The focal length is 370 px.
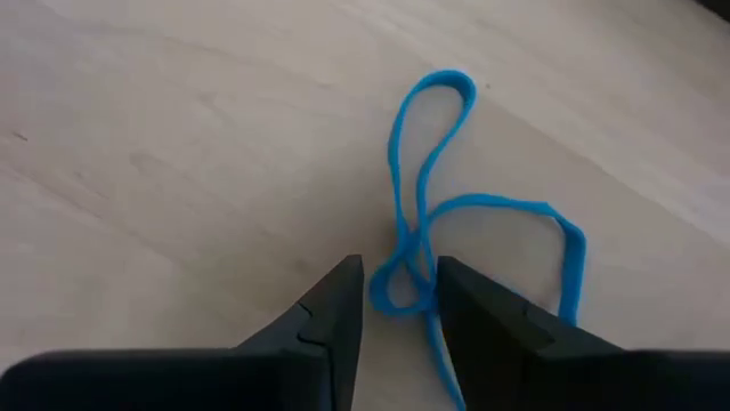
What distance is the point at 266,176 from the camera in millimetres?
113

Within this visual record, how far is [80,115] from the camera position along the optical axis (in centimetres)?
11.1

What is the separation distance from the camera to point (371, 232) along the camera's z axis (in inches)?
4.52

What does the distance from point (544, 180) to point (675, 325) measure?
64mm

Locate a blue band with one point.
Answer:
[421,227]

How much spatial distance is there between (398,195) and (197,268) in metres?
0.066

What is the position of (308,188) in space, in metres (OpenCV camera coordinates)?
(-0.018, -0.006, 0.114)

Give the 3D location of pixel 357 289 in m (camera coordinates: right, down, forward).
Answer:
(-0.002, 0.020, 0.090)

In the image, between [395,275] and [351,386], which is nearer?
[351,386]

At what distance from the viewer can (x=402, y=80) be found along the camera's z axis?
11.4cm

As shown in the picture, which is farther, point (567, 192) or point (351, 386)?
point (567, 192)

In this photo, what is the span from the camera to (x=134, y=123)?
112 mm

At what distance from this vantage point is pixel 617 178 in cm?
11.7

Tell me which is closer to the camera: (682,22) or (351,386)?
(351,386)

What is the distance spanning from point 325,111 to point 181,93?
0.044 meters

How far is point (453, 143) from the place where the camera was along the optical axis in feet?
0.377

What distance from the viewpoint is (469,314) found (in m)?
0.080

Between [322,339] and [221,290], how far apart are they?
6.5 centimetres
